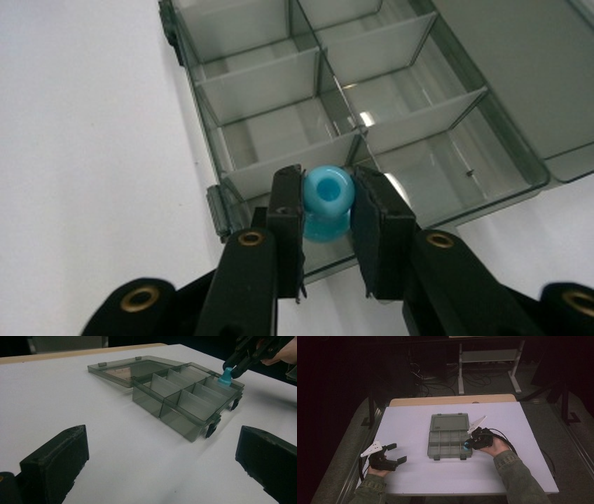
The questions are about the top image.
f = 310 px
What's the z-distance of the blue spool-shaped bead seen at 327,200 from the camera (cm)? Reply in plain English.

That's 8.5cm.

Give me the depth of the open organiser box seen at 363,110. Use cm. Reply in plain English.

Roughly 18.1cm.

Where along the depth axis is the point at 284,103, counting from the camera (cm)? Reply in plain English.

Roughly 18.1cm from the viewpoint.

